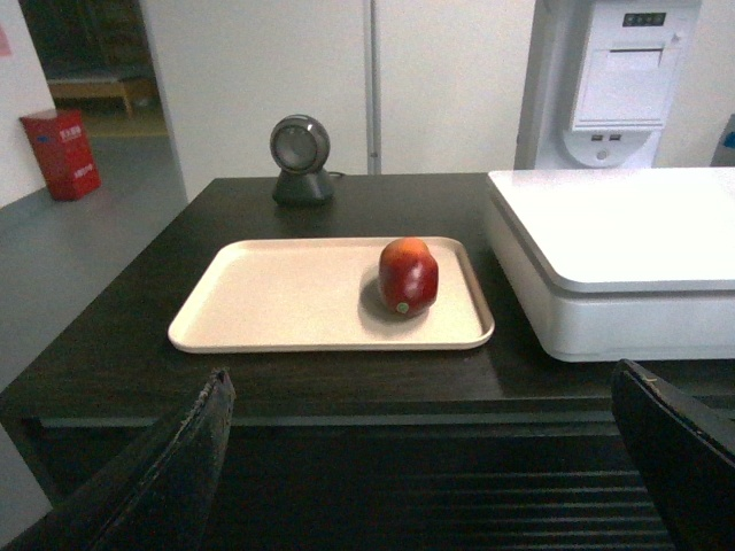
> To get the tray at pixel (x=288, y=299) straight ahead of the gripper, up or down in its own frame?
Go down.
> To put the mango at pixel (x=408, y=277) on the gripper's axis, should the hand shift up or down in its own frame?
The gripper should go down.
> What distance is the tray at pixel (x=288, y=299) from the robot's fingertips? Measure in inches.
It measures 15.8 inches.
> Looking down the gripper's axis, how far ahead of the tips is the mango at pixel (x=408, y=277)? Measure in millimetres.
296 millimetres forward.
